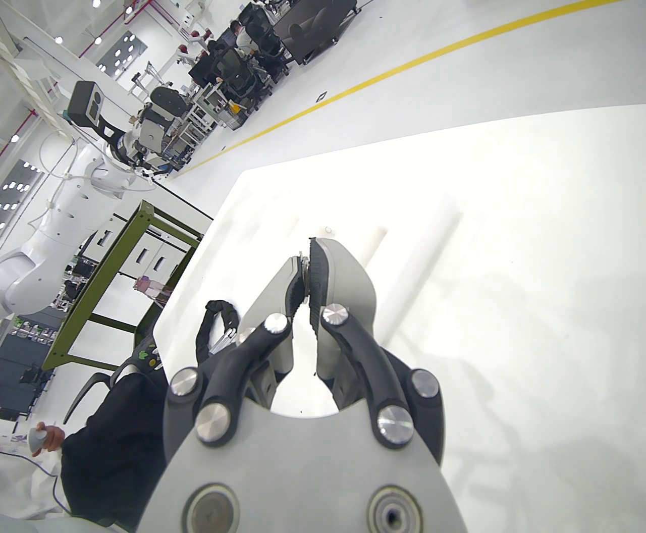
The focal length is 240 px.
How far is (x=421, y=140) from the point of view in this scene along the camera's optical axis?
1.100 ft

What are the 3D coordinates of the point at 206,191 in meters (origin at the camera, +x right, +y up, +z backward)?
(-1.595, 1.007, -3.563)

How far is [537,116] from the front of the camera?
0.24m

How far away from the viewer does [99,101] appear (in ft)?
1.21

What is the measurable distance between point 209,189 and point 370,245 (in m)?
3.70

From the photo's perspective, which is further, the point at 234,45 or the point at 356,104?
the point at 234,45

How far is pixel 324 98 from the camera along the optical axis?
2.25 meters

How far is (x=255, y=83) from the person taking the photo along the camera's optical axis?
12.287 ft

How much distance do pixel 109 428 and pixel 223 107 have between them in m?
4.79

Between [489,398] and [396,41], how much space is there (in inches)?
103.49

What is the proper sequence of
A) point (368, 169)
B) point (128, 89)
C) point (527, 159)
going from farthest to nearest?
point (128, 89), point (368, 169), point (527, 159)

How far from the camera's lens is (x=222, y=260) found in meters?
0.60

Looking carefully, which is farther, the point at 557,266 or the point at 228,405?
the point at 557,266

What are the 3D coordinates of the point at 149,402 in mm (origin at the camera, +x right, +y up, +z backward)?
(-468, -409, -664)

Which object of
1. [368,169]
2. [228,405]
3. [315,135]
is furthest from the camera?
[315,135]

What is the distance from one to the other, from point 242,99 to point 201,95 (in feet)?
2.84

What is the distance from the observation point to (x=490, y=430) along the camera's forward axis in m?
0.17

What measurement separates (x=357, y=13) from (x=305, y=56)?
865 millimetres

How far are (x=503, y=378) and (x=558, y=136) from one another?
24.2 centimetres

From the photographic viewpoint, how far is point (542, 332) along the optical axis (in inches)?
6.80

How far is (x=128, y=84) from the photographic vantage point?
4955 mm

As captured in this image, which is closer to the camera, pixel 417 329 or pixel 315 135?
pixel 417 329

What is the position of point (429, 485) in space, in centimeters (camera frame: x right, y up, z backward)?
(2.6, -5.0, -4.9)
